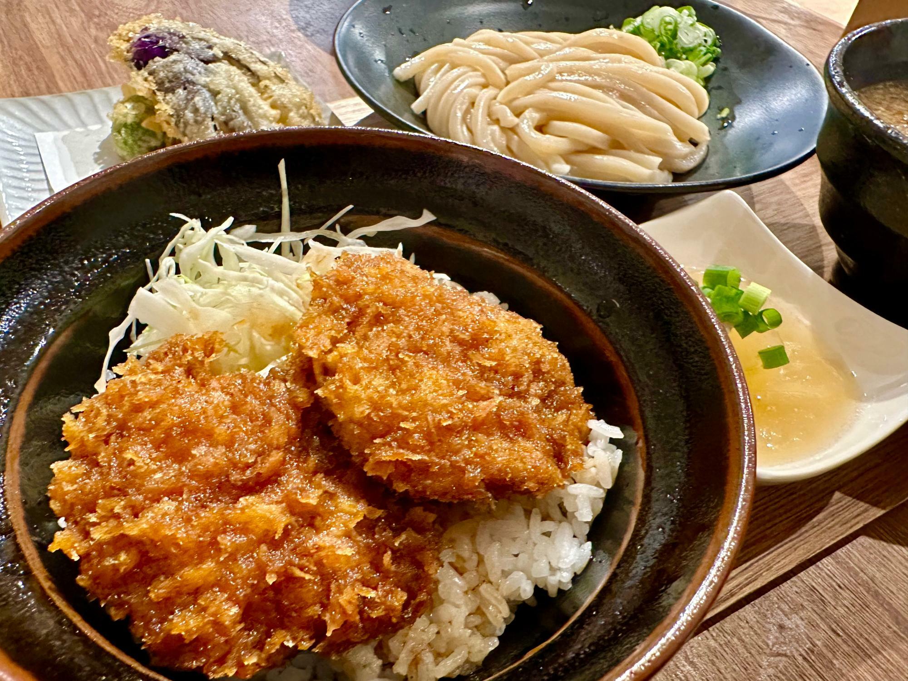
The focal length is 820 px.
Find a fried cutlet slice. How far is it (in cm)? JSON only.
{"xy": [440, 385], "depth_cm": 17.5}
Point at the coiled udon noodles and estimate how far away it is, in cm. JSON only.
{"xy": [563, 101], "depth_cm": 31.7}
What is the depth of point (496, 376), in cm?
18.1
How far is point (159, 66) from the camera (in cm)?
29.4
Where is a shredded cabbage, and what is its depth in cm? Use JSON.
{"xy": [239, 286], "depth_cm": 21.6}
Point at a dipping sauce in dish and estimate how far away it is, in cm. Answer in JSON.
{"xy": [794, 387], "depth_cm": 24.0}
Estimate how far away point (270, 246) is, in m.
0.218
